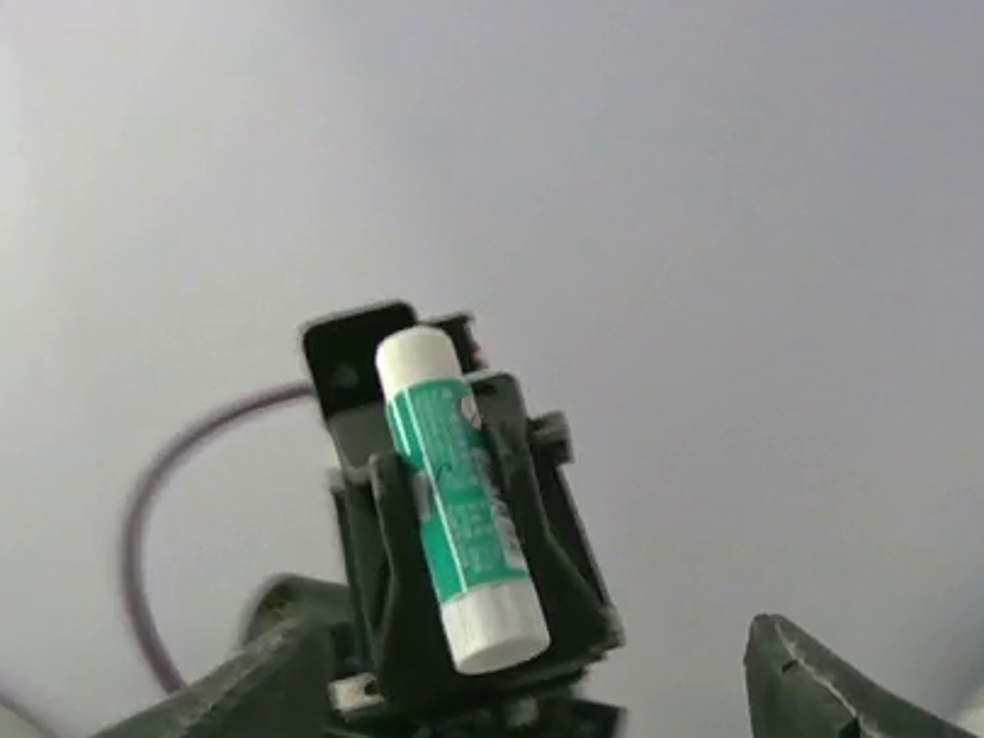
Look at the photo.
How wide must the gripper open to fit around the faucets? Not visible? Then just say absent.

absent

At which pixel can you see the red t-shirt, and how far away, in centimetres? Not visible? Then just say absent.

absent

